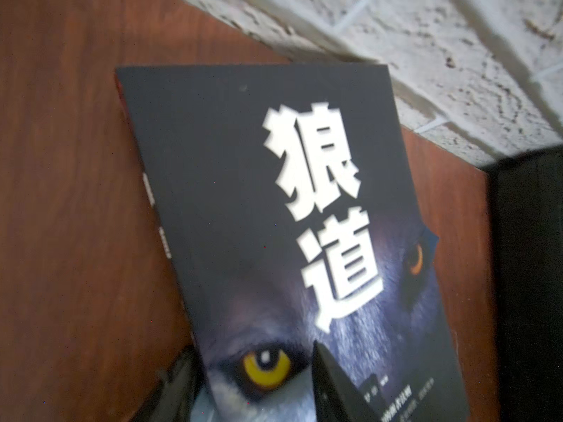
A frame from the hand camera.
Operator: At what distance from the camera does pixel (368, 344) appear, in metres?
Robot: 0.116 metres or so.
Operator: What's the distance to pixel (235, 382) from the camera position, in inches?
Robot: Depth: 3.1 inches.
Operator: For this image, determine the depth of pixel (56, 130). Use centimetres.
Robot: Around 7.2 centimetres.
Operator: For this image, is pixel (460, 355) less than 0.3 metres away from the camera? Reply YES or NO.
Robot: YES
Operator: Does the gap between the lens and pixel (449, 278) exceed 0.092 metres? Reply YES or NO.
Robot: YES
